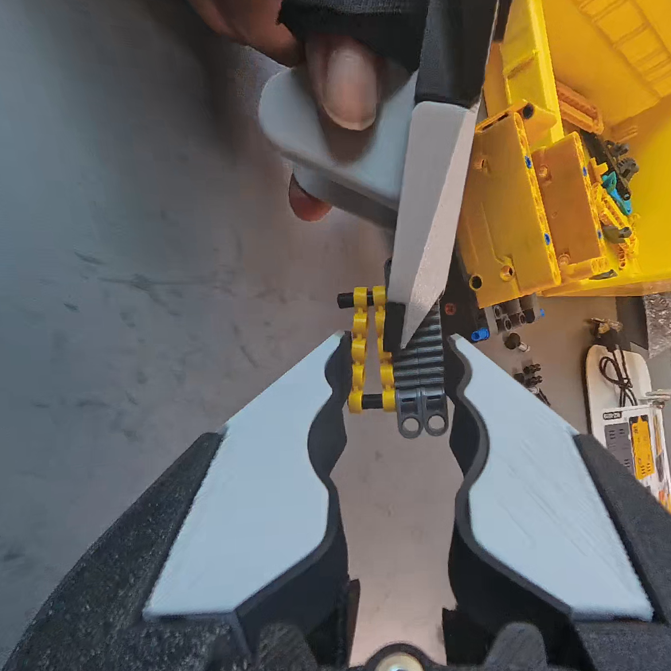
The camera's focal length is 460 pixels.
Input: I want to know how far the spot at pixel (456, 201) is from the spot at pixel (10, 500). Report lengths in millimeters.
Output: Roughly 137mm.
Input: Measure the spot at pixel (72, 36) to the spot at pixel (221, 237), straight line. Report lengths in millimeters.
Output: Roughly 68mm.
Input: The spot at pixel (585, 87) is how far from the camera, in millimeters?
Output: Roughly 408mm.
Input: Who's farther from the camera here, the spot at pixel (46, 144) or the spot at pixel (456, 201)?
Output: The spot at pixel (46, 144).
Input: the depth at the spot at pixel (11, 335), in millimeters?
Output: Roughly 136mm.
